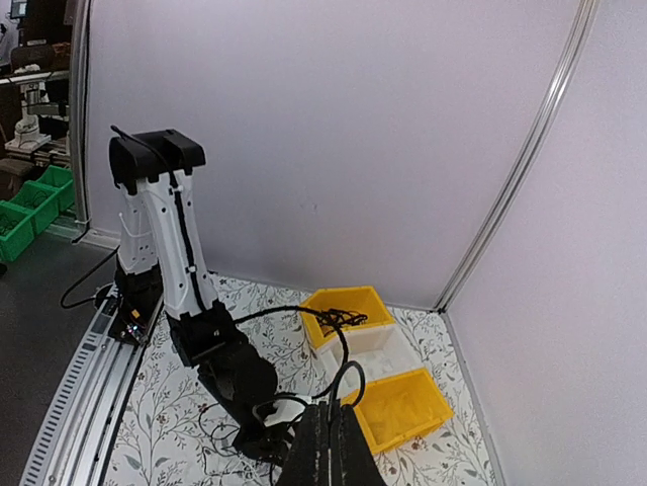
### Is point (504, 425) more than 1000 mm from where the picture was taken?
Nope

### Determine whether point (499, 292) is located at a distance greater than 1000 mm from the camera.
Nope

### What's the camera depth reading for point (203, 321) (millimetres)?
407 mm

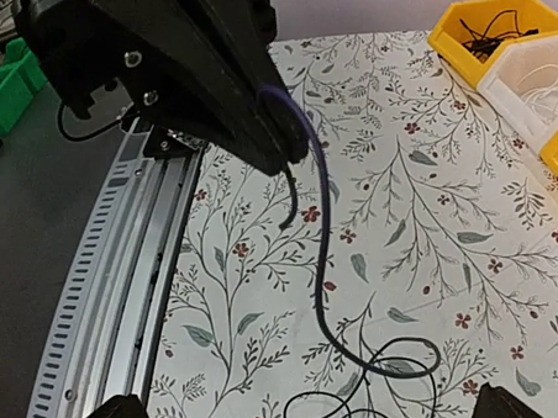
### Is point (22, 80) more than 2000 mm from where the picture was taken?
Nope

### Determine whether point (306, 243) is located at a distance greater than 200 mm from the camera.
Yep

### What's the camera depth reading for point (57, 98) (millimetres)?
689 mm

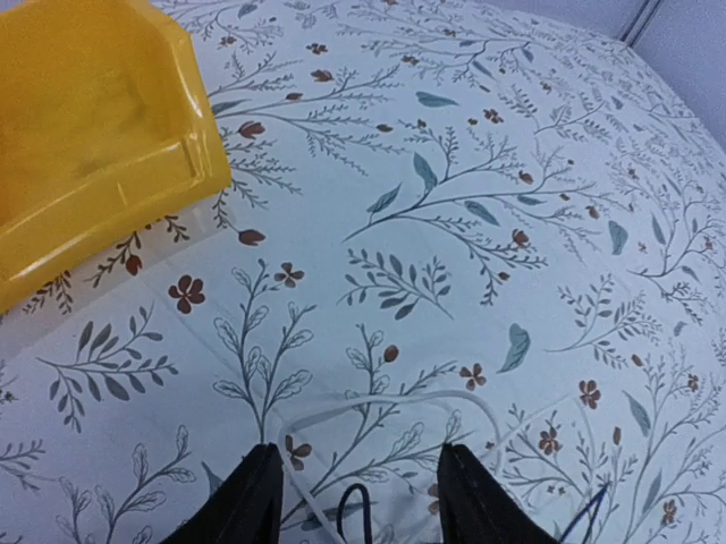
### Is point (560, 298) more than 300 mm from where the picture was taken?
Nope

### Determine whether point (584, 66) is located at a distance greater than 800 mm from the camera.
Nope

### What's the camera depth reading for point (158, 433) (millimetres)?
125 mm

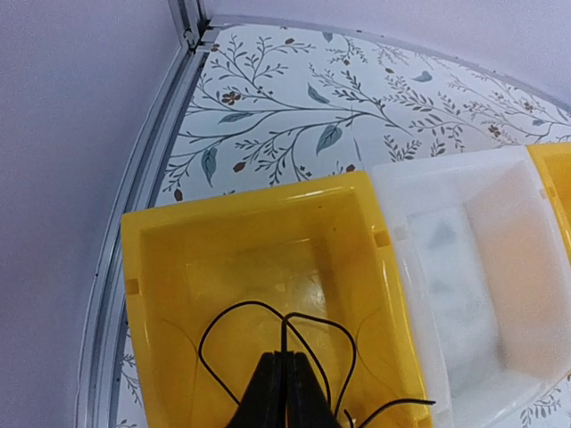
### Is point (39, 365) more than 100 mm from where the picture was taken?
Yep

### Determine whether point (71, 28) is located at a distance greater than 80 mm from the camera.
Yep

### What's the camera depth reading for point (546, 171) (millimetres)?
145 mm

